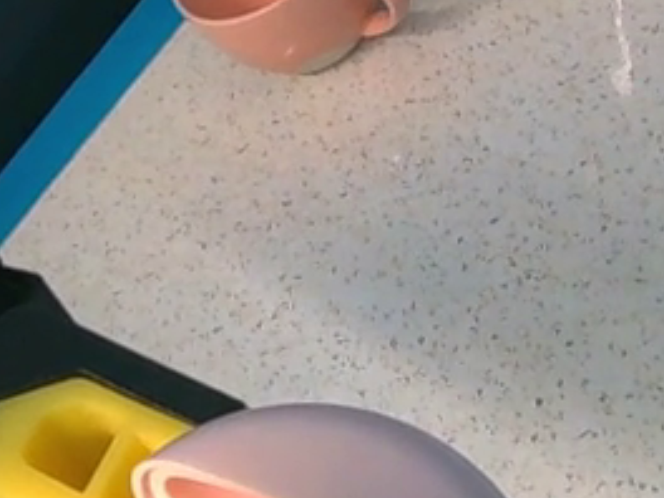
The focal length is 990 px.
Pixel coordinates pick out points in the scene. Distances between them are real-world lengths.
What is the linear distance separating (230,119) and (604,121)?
23.6 centimetres

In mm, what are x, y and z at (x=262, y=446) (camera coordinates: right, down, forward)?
(-7, 20, 100)

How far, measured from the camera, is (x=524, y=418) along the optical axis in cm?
41.5

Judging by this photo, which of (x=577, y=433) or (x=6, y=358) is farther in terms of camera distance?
(x=577, y=433)

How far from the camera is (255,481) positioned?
98 millimetres

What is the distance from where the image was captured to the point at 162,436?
128 mm

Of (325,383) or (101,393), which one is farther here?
(325,383)

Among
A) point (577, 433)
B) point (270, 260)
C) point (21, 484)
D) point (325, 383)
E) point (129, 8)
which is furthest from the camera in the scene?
point (129, 8)

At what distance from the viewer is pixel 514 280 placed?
1.480 feet

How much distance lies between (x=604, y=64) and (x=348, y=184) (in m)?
0.146

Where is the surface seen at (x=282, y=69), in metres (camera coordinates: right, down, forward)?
(-0.028, -0.104, 0.568)

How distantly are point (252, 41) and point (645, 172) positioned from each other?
0.221m

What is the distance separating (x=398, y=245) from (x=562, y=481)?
150 millimetres

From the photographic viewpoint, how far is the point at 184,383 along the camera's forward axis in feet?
0.433

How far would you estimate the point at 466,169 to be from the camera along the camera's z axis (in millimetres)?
496

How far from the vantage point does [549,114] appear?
19.25 inches

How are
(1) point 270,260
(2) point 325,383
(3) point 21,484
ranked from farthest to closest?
(1) point 270,260, (2) point 325,383, (3) point 21,484

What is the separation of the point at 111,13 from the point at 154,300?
0.897 feet

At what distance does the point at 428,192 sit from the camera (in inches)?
19.72

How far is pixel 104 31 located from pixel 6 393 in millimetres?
643

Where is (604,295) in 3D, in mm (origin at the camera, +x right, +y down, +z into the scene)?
(118, 20, 426)

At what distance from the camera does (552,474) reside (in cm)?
39.7
